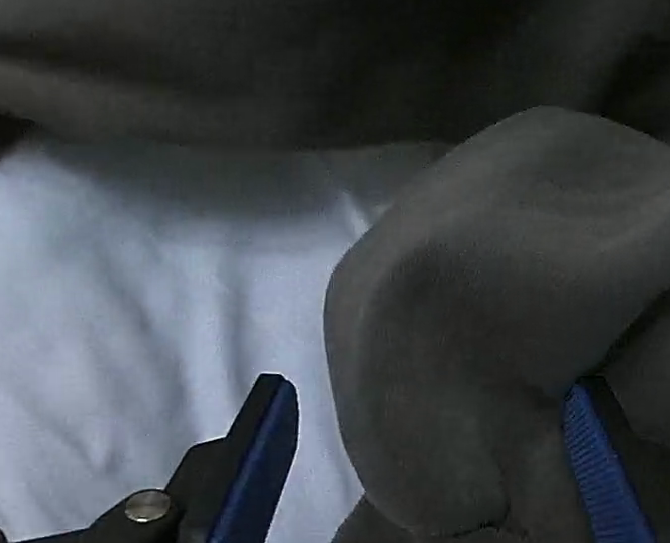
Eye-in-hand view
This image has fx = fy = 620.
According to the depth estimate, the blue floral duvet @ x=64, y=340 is 0.182 m from the camera.
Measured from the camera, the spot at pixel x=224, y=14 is 0.147 m away.
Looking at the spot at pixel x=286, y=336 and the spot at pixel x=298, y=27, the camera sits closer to the spot at pixel x=298, y=27.
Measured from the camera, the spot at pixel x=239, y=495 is 0.083 m away.
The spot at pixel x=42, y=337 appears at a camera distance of 0.179 m.
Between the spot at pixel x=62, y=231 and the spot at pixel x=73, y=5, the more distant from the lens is the spot at pixel x=62, y=231.
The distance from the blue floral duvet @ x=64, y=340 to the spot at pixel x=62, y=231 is 0.036 m.
